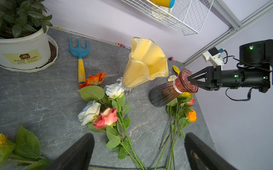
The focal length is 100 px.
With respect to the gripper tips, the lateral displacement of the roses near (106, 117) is 4 inches to the left.
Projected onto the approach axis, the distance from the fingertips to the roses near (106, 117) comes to 7 inches.
